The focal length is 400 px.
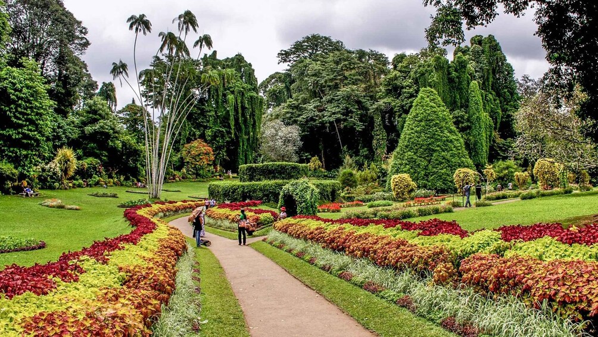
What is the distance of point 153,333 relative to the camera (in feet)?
16.3

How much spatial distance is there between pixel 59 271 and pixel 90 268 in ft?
1.76

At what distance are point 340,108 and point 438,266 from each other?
38.1 meters

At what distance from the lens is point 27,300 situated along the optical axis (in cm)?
454

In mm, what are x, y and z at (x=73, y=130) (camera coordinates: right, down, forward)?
(-20189, -3414, 35375)

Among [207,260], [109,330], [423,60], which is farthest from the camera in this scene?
[423,60]

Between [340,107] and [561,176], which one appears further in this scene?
[340,107]

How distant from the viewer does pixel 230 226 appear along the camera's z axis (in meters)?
20.3

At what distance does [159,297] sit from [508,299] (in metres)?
4.82

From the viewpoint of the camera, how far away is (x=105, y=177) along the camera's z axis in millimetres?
35562

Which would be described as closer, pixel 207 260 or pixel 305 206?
pixel 207 260

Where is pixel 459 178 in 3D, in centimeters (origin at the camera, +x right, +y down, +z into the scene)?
(999, 63, 2459)

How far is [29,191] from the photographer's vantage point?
2333 centimetres

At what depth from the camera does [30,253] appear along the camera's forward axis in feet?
35.4

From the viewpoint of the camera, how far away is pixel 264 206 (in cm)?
2606

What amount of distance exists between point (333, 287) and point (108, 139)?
34775 mm

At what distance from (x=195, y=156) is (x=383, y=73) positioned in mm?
24311

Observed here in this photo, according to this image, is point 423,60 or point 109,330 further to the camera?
point 423,60

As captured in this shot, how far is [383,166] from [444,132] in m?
7.32

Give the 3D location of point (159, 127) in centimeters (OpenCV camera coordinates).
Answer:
(-1060, -312, 2998)

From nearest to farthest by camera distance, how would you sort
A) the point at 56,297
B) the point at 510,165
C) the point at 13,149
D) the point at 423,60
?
the point at 56,297, the point at 13,149, the point at 510,165, the point at 423,60

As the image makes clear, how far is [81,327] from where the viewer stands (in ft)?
12.4

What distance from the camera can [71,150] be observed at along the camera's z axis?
1239 inches
